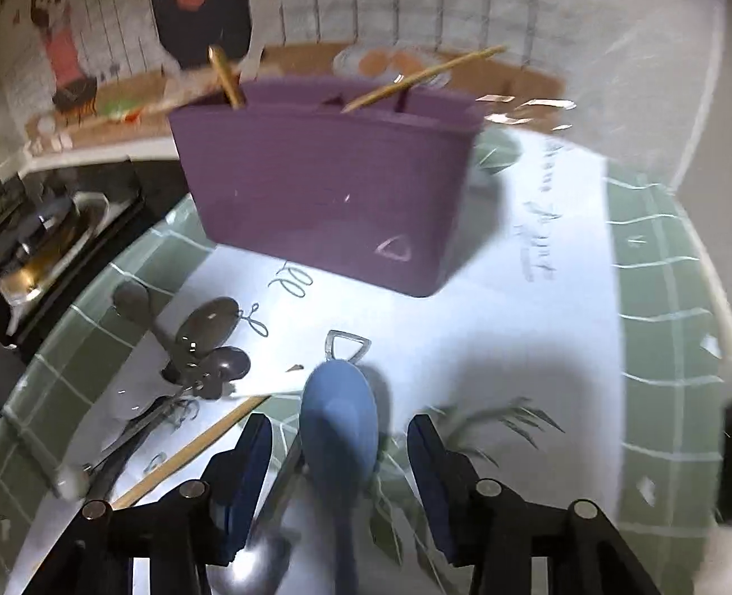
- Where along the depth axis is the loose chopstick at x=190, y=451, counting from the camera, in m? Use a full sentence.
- From the lens, the loose chopstick at x=190, y=451 is about 0.141 meters away.
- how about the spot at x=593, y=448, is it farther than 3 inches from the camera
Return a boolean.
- true
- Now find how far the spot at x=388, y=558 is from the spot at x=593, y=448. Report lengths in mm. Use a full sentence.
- The straight-line distance between the spot at x=593, y=448 and the spot at x=388, y=558 is 122 millimeters.
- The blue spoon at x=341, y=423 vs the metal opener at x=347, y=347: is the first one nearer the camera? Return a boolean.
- true
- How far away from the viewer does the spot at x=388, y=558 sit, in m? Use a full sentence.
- From where the picture was taken, the spot at x=388, y=558 is about 0.114 meters away.
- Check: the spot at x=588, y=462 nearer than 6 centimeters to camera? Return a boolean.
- false
